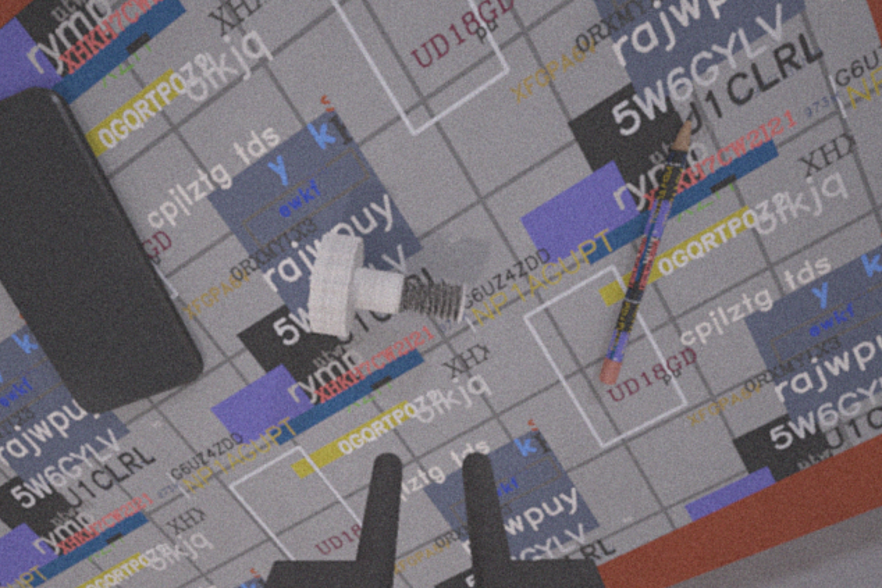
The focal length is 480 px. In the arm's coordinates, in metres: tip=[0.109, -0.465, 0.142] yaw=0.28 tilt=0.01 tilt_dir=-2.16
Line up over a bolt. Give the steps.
Bolt: at (369, 289)
Where the gripper would land: (432, 301)
Offset right in the picture ~ -0.029 m
Offset up in the picture ~ 0.016 m
Picture right, in the arm's axes = (cos(yaw), sin(yaw)) = (cos(0.28), sin(0.28)) = (0.961, 0.276)
Picture up, in the arm's axes = (-sin(yaw), cos(yaw)) = (-0.276, 0.961)
Move = offset right * picture right + offset up * picture up = -0.029 * (0.961, 0.276) + 0.016 * (-0.276, 0.961) = (-0.032, 0.007) m
Goal = tip + move = (0.109, -0.465) + (-0.032, 0.007) = (0.077, -0.458) m
Length of the move = sqrt((-0.032)**2 + 0.007**2) = 0.033 m
Lined up before the move (within 0.02 m)? 0.033 >= 0.02, so no
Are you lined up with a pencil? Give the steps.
Pencil: at (647, 253)
Where the gripper would land: (432, 301)
Offset right in the picture ~ 0.107 m
Offset up in the picture ~ 0.026 m
Picture right, in the arm's axes = (cos(yaw), sin(yaw)) = (cos(0.28), sin(0.28)) = (0.961, 0.276)
Picture up, in the arm's axes = (-sin(yaw), cos(yaw)) = (-0.276, 0.961)
Move = offset right * picture right + offset up * picture up = 0.107 * (0.961, 0.276) + 0.026 * (-0.276, 0.961) = (0.096, 0.055) m
Goal = tip + move = (0.109, -0.465) + (0.096, 0.055) = (0.205, -0.410) m
Length of the move = sqrt(0.096**2 + 0.055**2) = 0.111 m
Lined up (within 0.02 m)? 0.111 >= 0.02, so no
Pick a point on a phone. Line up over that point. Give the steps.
Phone: at (63, 249)
Where the gripper would land: (432, 301)
Offset right in the picture ~ -0.186 m
Offset up in the picture ~ 0.032 m
Picture right, in the arm's axes = (cos(yaw), sin(yaw)) = (cos(0.28), sin(0.28)) = (0.961, 0.276)
Picture up, in the arm's axes = (-sin(yaw), cos(yaw)) = (-0.276, 0.961)
Move = offset right * picture right + offset up * picture up = -0.186 * (0.961, 0.276) + 0.032 * (-0.276, 0.961) = (-0.188, -0.021) m
Goal = tip + move = (0.109, -0.465) + (-0.188, -0.021) = (-0.079, -0.486) m
Length of the move = sqrt((-0.188)**2 + (-0.021)**2) = 0.189 m
Lined up before the move (within 0.02 m)? 0.189 >= 0.02, so no
